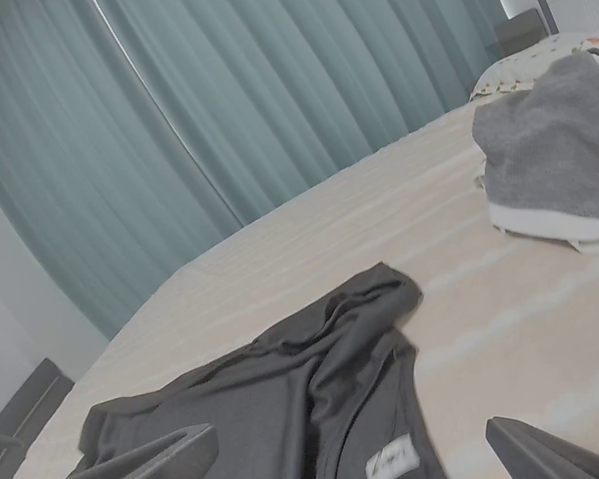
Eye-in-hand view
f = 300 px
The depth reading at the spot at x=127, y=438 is 0.313 meters.
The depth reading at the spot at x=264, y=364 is 0.274 meters.
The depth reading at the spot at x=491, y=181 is 0.265 meters.
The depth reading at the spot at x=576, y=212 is 0.172 meters.
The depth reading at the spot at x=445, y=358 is 0.172 meters.
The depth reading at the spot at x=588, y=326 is 0.120 meters.
